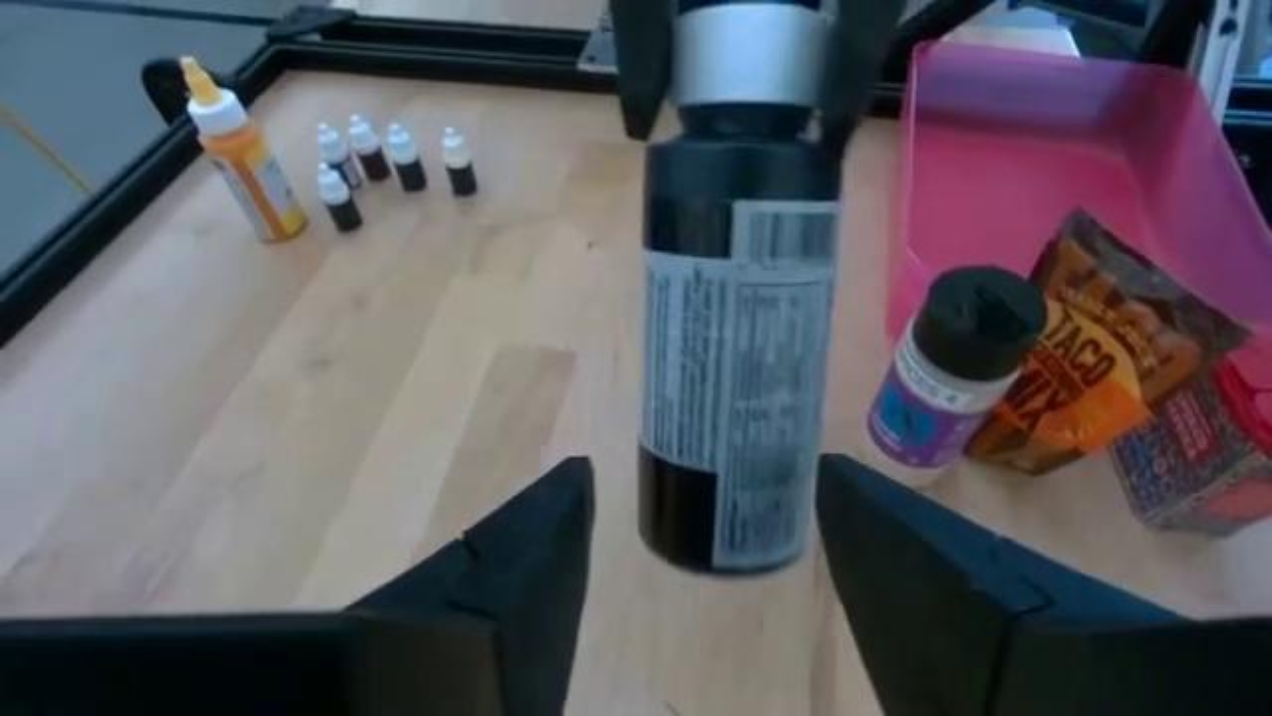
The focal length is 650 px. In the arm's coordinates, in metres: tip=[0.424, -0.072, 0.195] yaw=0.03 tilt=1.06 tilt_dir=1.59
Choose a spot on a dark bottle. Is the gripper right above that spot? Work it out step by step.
Dark bottle: at (734, 376)
Where the gripper would land: (700, 476)
Error right in the image ~ 0.004 m
Error up in the image ~ 0.009 m
Image right, in the arm's axes = (cos(yaw), sin(yaw)) = (cos(0.03), sin(0.03)) = (1.000, 0.030)
Image up, in the arm's axes = (-sin(yaw), cos(yaw)) = (-0.030, 1.000)
Move = error right * image right + error up * image up = 0.004 * (1.000, 0.030) + 0.009 * (-0.030, 1.000) = (0.004, 0.009) m
New position = tip + move = (0.424, -0.072) + (0.004, 0.009) = (0.428, -0.063) m
Length of the move = sqrt(0.004**2 + 0.009**2) = 0.010 m
Lined up (within 0.02 m)? 0.010 < 0.02, so yes
